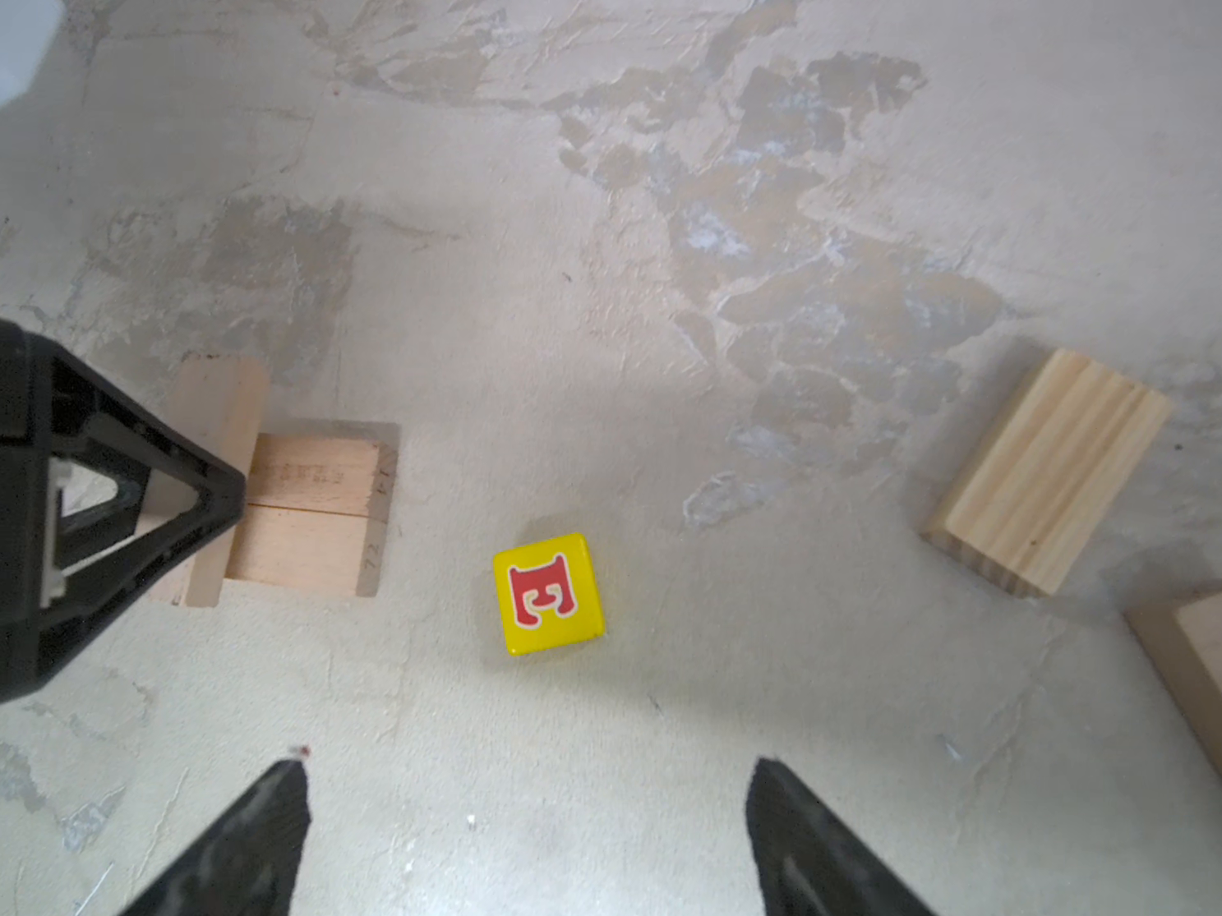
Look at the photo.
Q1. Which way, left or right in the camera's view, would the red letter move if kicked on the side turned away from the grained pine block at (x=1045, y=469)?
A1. right

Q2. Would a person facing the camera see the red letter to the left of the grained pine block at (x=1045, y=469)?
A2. no

